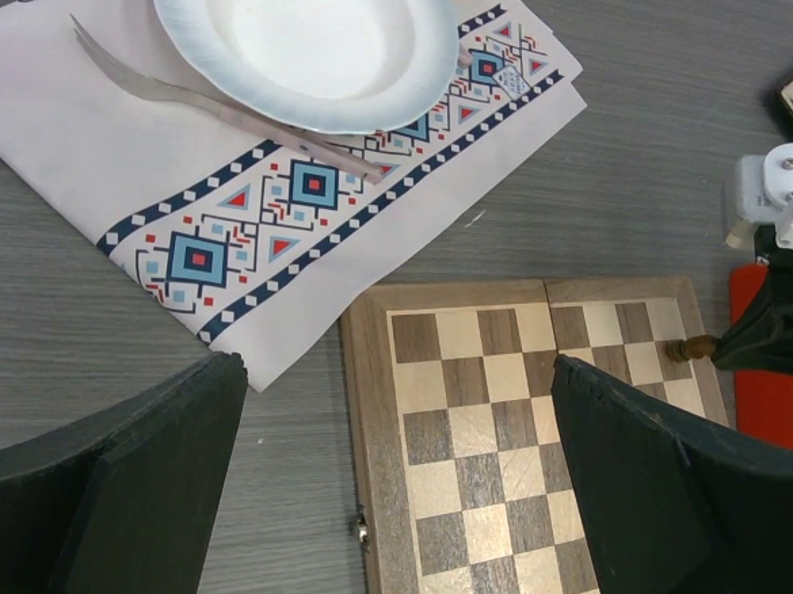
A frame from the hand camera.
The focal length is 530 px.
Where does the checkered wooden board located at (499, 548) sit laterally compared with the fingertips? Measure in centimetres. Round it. 6cm right
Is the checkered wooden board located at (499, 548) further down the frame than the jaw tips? yes
